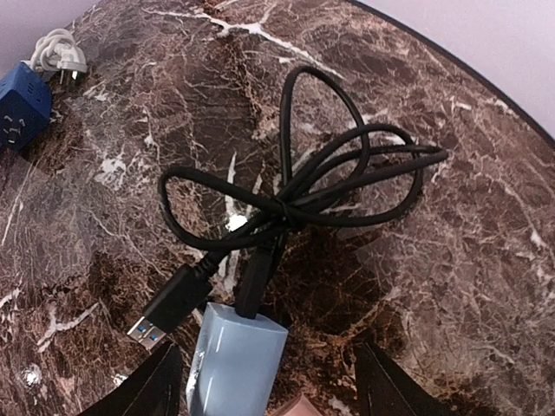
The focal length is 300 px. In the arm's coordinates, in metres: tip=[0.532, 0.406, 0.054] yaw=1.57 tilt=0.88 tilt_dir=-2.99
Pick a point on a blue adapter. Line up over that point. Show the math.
Blue adapter: pixel (26, 97)
Where the gripper would land: (270, 359)
Error right in the image ~ -0.232 m
Error up in the image ~ 0.190 m
Image right, in the arm's axes = (cos(yaw), sin(yaw)) = (cos(1.57), sin(1.57)) = (0.001, 1.000)
Image up, in the arm's axes = (-sin(yaw), cos(yaw)) = (-1.000, 0.001)
Move = error right * image right + error up * image up = -0.232 * (0.001, 1.000) + 0.190 * (-1.000, 0.001) = (-0.190, -0.232) m
New position = tip + move = (0.532, 0.406) + (-0.190, -0.232) = (0.342, 0.174) m
Distance to move = sqrt((-0.190)**2 + (-0.232)**2) = 0.300 m
Lined up already (within 0.02 m)? 0.300 >= 0.02, so no
